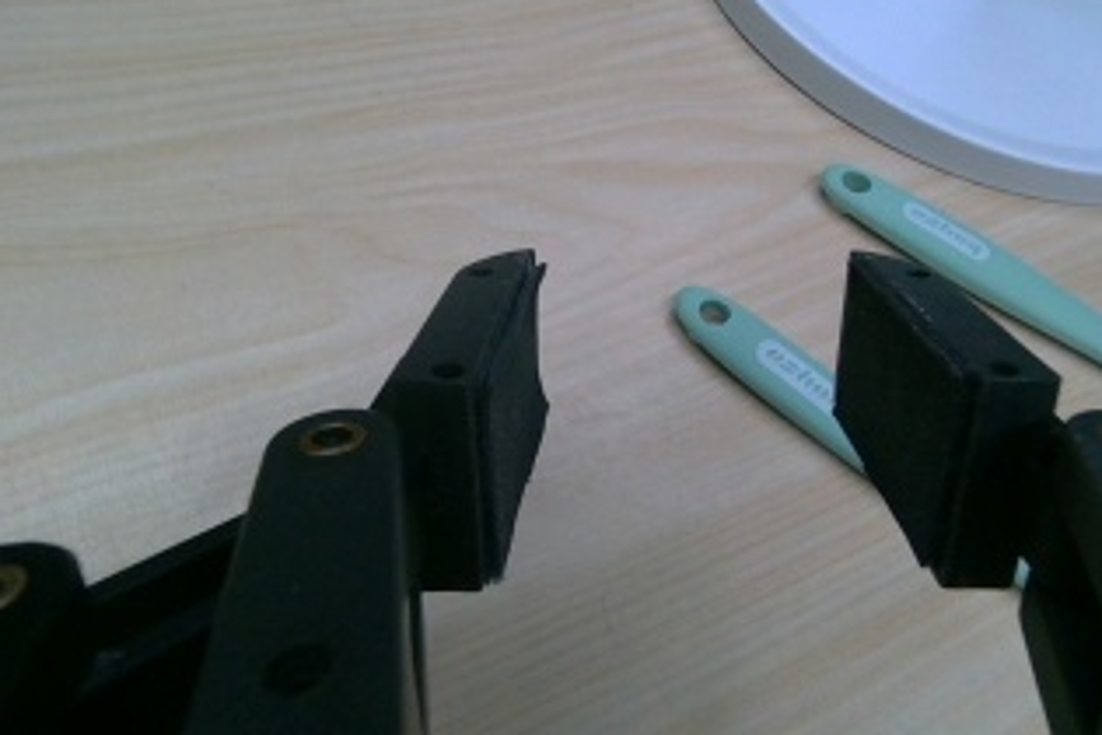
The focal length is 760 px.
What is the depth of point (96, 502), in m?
0.13
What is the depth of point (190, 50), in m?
0.19
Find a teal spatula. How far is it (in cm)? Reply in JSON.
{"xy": [1023, 306], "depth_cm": 19.0}
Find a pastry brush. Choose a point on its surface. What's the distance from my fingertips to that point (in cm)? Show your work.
Where the fingertips would meet: pixel (711, 328), depth ≈ 11.2 cm
Pastry brush: pixel (760, 365), depth ≈ 16.3 cm
Forward = object depth − fingertip depth = 16.3 − 11.2 = 5.1 cm
Right of the fingertips ≈ 1.5 cm
Down from the fingertips ≈ 0.9 cm
Total distance = √(forward² + right² + down²) = √(5.1² + 1.5² + 0.9²) = 5.4 cm
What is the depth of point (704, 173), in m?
0.20
